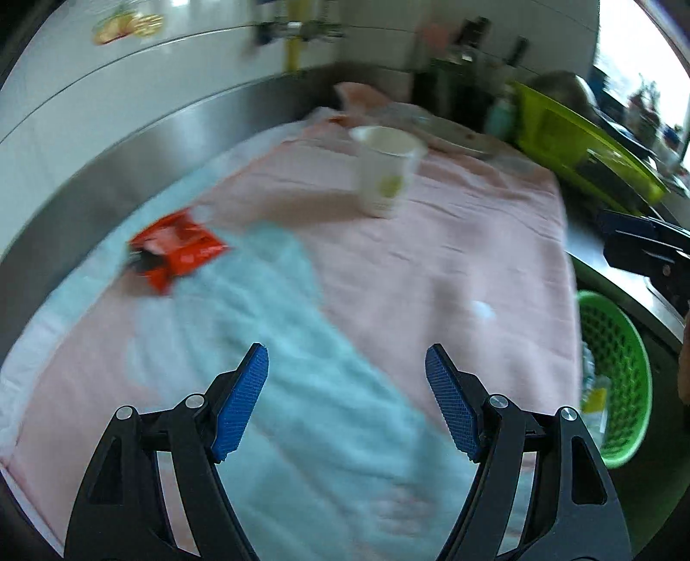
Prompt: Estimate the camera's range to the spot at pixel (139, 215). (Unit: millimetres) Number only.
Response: 244

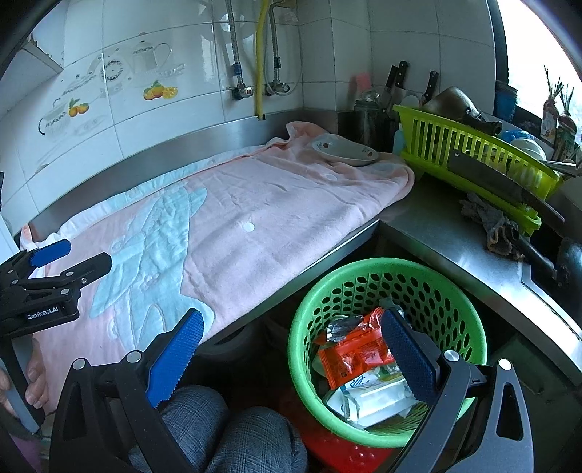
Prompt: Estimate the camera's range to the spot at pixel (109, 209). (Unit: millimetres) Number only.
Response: 444

